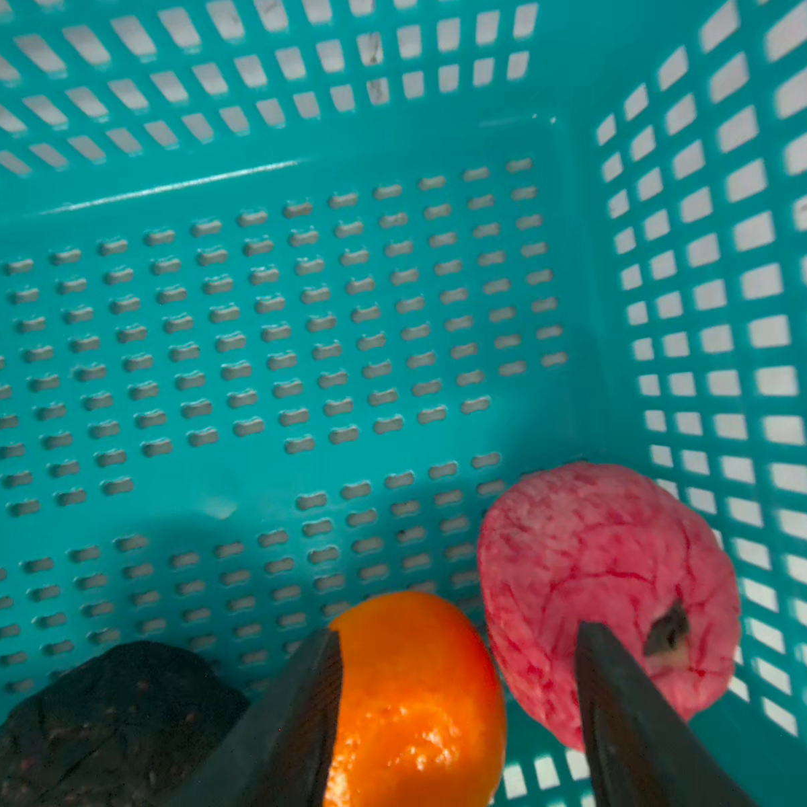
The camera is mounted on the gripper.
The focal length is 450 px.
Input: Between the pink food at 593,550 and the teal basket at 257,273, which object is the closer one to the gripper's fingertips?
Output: pink food
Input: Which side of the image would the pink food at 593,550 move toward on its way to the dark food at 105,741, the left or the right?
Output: left
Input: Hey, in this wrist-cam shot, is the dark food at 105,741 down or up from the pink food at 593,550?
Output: down
